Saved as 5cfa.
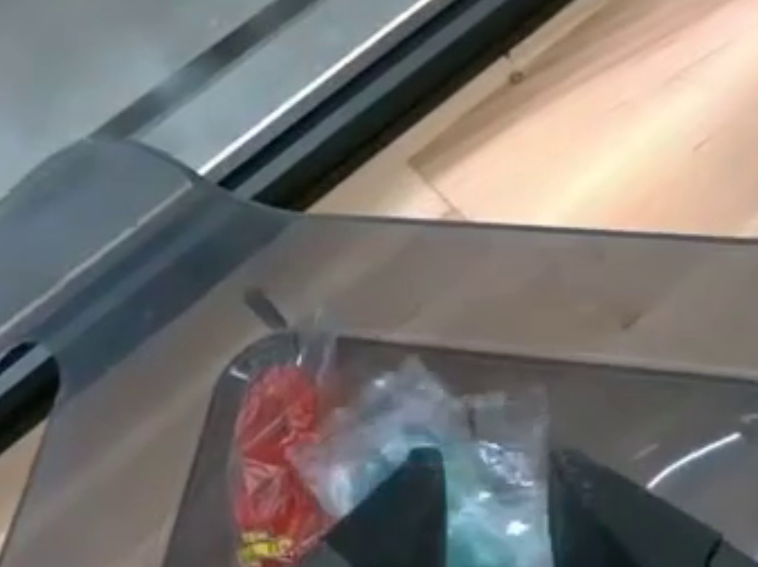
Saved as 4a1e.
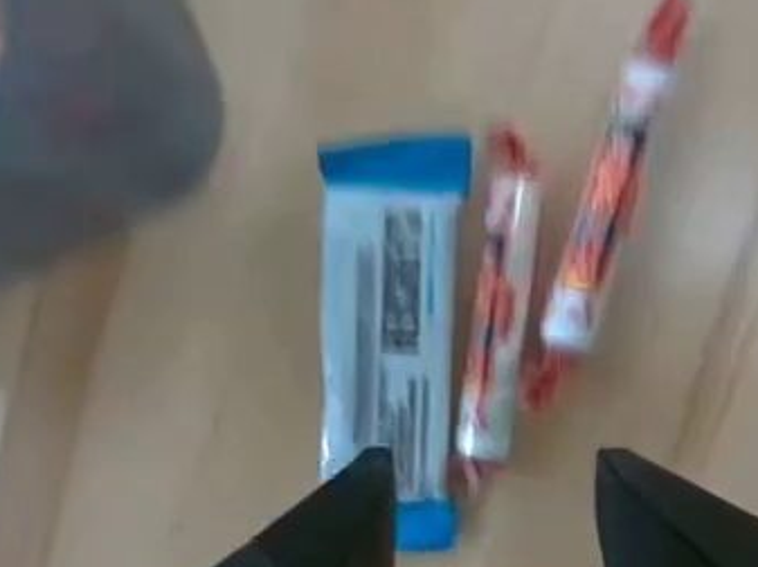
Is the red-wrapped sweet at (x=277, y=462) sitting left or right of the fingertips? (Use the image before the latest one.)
left
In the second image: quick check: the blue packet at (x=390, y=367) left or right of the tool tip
left
